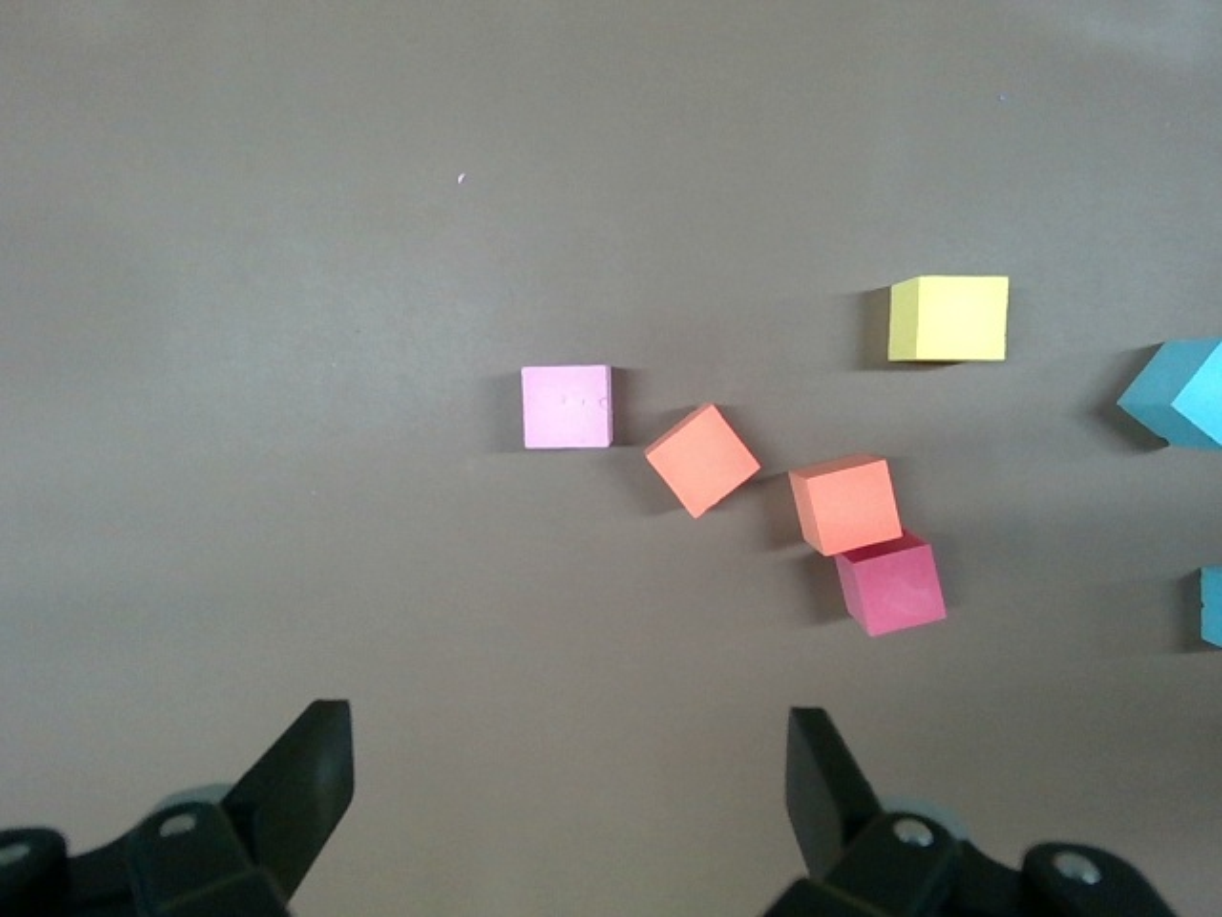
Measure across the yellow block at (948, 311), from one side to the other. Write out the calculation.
True size: about 6.1 cm
Edge pixels: (948, 276), (948, 362)
Size in pixels = 362 - 276 = 86 px
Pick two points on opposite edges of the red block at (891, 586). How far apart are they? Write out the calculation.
True size: about 6.7 cm
Edge pixels: (880, 542), (902, 629)
Size in pixels = sqrt((902 - 880)^2 + (629 - 542)^2) = 90 px
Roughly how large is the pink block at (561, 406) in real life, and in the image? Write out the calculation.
True size: about 6.6 cm
Edge pixels: (521, 408), (611, 405)
Size in pixels = sqrt((611 - 521)^2 + (408 - 405)^2) = 90 px
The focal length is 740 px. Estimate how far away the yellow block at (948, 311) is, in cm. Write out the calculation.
Depth = focal length * true size / size in pixels = 740 * 6.1 / 86 = 52.5 cm
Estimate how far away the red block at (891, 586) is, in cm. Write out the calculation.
Depth = focal length * true size / size in pixels = 740 * 6.7 / 90 = 55.1 cm
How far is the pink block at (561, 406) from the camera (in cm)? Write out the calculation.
Depth = focal length * true size / size in pixels = 740 * 6.6 / 90 = 54.3 cm
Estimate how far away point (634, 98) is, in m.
0.574
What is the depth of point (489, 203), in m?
0.585
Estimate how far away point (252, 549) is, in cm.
62.1
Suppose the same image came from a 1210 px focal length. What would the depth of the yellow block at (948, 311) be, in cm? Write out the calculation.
Depth = focal length * true size / size in pixels = 1210 * 6.1 / 86 = 85.8 cm
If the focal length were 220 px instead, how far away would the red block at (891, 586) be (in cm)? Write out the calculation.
Depth = focal length * true size / size in pixels = 220 * 6.7 / 90 = 16.4 cm
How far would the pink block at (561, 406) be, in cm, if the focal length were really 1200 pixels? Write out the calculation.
Depth = focal length * true size / size in pixels = 1200 * 6.6 / 90 = 88.0 cm
